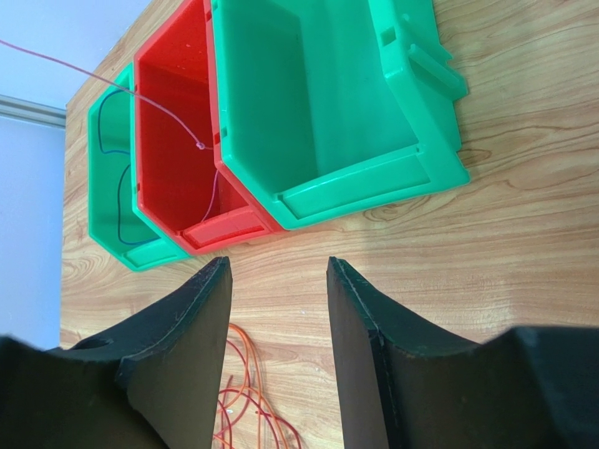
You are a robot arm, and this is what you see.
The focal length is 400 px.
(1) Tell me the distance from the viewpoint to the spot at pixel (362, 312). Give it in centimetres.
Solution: 9.3
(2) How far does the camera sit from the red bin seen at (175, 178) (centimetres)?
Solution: 34.3
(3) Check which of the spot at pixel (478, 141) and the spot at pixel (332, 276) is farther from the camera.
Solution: spot at pixel (478, 141)
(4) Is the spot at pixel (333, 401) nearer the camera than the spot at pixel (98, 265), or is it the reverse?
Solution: spot at pixel (333, 401)
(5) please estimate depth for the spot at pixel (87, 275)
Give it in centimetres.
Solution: 62.1
